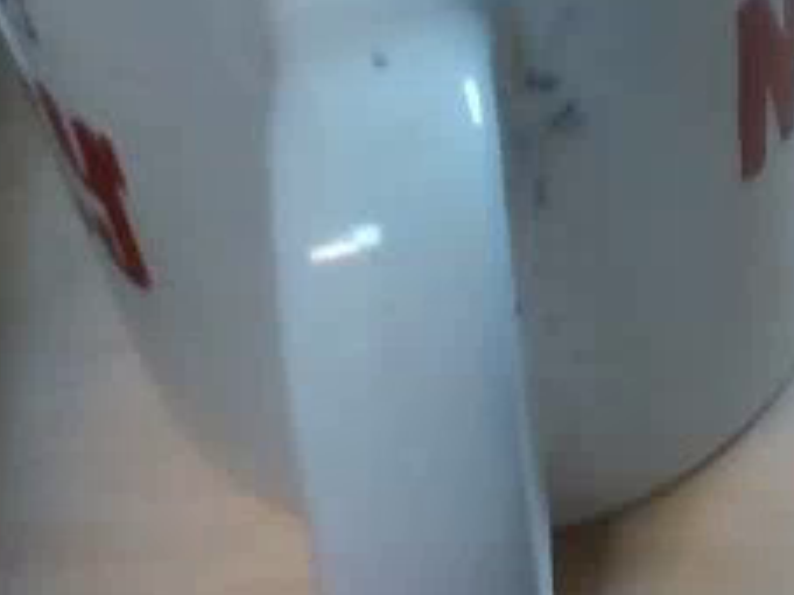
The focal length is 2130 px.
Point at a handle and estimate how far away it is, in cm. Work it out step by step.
Position in the image: (424, 400)
Edges: (284, 384), (524, 356)
Span in pixels = sqrt((524 - 284)**2 + (384 - 356)**2) = 242 px
Real span ~ 1.7 cm
Distance = focal length * real span / span in pixels = 2130 * 1.7 / 242 = 15.0 cm
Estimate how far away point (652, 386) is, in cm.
20.9
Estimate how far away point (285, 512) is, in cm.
22.9
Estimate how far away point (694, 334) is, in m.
0.207
